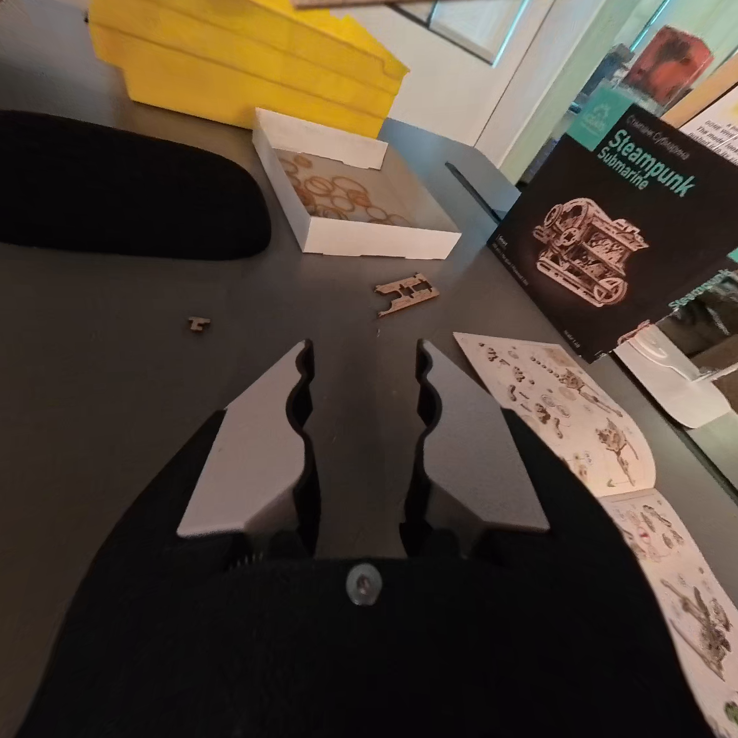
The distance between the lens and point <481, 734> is four centimetres.
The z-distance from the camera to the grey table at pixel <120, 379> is fifteen centimetres.
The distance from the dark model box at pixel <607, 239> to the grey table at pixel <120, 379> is forty centimetres.
